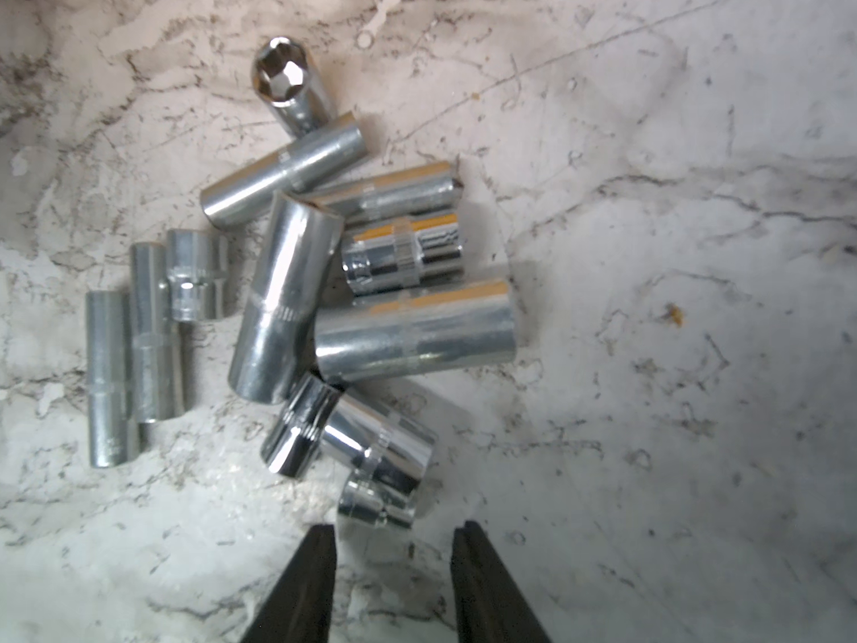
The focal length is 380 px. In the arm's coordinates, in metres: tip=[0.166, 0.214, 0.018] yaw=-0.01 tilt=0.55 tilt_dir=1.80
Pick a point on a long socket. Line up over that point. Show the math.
Long socket: pixel (322, 155)
Spot straight below the gripper: (402, 534)
Offset right in the image: about -0.021 m
Offset up in the image: about 0.097 m
Image right, in the arm's axes = (cos(yaw), sin(yaw)) = (cos(-0.01), sin(-0.01)) = (1.000, -0.010)
Image up, in the arm's axes = (-sin(yaw), cos(yaw)) = (0.010, 1.000)
Move = offset right * image right + offset up * image up = -0.021 * (1.000, -0.010) + 0.097 * (0.010, 1.000) = (-0.020, 0.097) m
New position = tip + move = (0.166, 0.214) + (-0.020, 0.097) = (0.146, 0.311) m
Distance to move = sqrt((-0.020)^2 + 0.097^2) = 0.099 m
Lined up already (within 0.02 m)? 0.099 >= 0.02, so no
